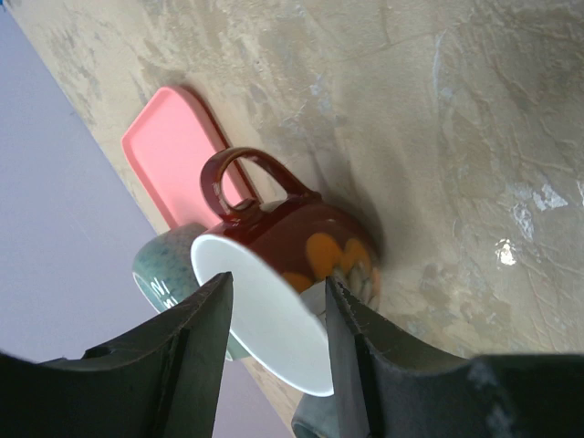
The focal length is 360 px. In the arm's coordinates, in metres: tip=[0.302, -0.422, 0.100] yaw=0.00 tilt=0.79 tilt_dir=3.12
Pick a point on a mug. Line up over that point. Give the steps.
Mug: pixel (305, 239)
Going straight down, the gripper lands at: (393, 187)
Error right in the picture ≈ -0.015 m
Error up in the picture ≈ -0.013 m
Picture right, in the arm's axes = (cos(yaw), sin(yaw)) = (cos(0.00), sin(0.00)) = (1.000, 0.000)
Picture up, in the arm's axes = (-sin(yaw), cos(yaw)) = (0.000, 1.000)
Move = error right × picture right + error up × picture up = -0.015 × (1.000, 0.000) + (-0.013) × (0.000, 1.000) = (-0.015, -0.013) m
Target = tip + move = (0.302, -0.422) + (-0.015, -0.013) = (0.287, -0.435) m
Distance to move = √((-0.015)² + (-0.013)²) = 0.01985 m
Lined up before the move (within 0.02 m)? 0.01985 < 0.02, so yes
